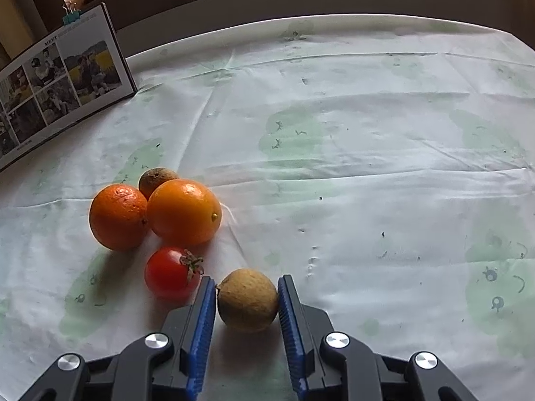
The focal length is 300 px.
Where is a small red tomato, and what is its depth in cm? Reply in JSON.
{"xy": [172, 270], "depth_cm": 13.3}
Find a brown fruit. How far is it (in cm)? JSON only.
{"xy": [247, 296], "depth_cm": 11.1}
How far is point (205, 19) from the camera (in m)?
0.595
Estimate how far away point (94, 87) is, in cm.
34.1
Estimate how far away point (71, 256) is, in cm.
18.6
